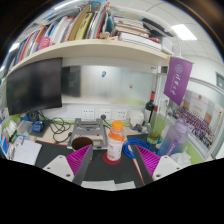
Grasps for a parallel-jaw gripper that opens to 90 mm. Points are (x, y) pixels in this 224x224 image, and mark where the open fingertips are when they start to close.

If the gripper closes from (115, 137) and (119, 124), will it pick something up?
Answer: Yes

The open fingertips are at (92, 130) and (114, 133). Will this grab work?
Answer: No

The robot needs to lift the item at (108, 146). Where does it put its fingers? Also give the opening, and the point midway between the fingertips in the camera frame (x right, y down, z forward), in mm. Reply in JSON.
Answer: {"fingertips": [[106, 129], [127, 132]], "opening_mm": 79, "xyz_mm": [16, 70, 309]}

